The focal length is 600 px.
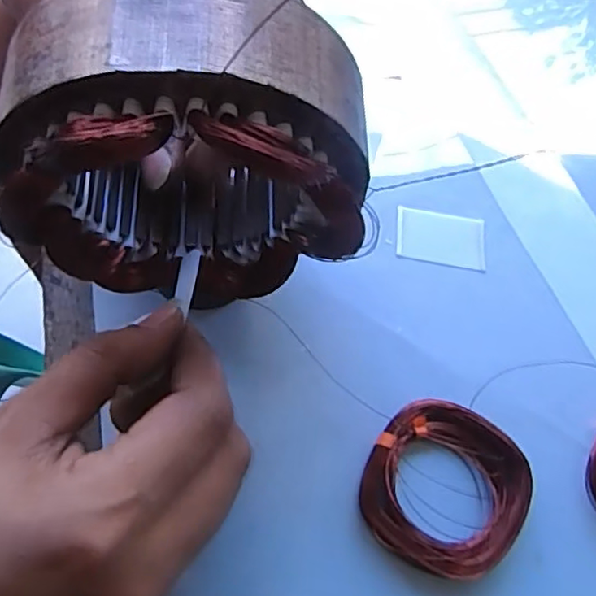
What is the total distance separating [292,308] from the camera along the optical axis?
272 millimetres

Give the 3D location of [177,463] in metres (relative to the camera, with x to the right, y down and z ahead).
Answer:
(-0.035, 0.047, 0.170)

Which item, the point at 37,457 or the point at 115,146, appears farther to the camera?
the point at 37,457

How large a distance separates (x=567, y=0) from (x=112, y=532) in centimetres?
38.8

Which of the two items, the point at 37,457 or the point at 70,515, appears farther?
the point at 37,457

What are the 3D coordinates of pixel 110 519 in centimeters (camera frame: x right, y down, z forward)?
(-5.0, 5.8, 15.7)

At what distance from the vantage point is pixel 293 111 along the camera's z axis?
162mm

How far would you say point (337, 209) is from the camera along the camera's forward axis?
0.20m

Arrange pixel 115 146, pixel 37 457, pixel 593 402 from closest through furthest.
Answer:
pixel 115 146
pixel 37 457
pixel 593 402

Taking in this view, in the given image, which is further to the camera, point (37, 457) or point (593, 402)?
point (593, 402)

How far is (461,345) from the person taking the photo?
27.9cm

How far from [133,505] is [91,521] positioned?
0.01 metres

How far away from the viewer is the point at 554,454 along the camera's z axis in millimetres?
263

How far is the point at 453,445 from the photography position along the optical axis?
25.2cm

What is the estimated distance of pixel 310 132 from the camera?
170 millimetres

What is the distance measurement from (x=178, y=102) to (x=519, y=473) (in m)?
0.19

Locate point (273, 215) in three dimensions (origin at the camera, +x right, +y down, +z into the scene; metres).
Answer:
(-0.010, -0.031, 0.224)

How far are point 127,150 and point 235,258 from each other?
0.10 m

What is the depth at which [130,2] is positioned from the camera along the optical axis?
0.15 meters

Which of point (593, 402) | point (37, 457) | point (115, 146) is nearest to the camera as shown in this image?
point (115, 146)

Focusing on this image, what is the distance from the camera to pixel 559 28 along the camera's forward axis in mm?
360

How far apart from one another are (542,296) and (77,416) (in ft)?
0.70
